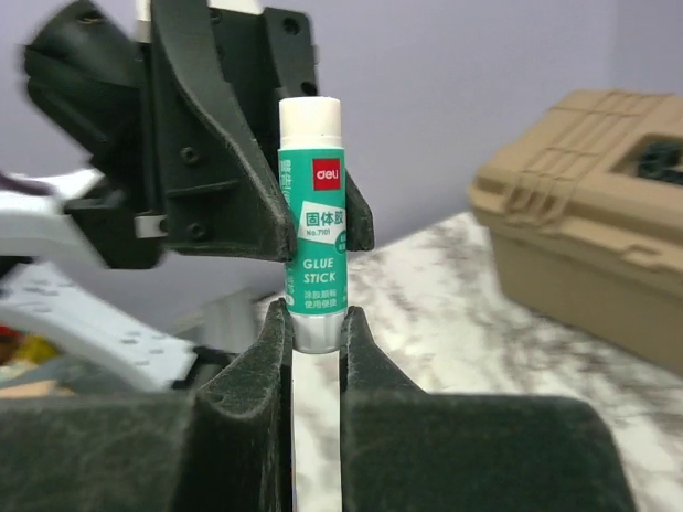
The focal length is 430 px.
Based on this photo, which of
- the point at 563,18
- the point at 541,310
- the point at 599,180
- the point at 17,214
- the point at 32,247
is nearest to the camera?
the point at 17,214

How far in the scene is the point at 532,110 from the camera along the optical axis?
0.756 meters

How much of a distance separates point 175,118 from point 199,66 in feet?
0.078

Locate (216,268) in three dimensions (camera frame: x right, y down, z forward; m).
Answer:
(-0.222, 0.023, 0.772)

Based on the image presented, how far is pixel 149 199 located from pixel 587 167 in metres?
0.404

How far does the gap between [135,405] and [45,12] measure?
0.664 m

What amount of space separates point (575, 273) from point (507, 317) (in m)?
0.143

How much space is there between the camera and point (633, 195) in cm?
37.3

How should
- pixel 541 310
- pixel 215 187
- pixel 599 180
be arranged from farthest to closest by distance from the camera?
pixel 541 310, pixel 599 180, pixel 215 187

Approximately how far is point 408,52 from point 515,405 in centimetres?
69.8

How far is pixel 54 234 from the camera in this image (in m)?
0.328

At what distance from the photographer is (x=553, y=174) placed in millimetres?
426

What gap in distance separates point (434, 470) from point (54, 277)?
1.690ft

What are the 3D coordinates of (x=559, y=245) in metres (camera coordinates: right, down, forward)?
(0.217, -0.010, 0.426)

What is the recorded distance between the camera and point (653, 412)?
1.435 ft

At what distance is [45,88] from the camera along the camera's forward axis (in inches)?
8.99

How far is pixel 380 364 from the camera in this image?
92 millimetres

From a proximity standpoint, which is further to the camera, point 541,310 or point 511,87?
point 511,87

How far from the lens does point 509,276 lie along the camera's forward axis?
0.556 meters

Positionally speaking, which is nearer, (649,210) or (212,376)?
(649,210)

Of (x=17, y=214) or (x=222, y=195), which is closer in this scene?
(x=222, y=195)

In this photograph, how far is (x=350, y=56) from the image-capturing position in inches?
24.86

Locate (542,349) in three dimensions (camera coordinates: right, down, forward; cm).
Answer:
(24.9, 11.6, 53.0)
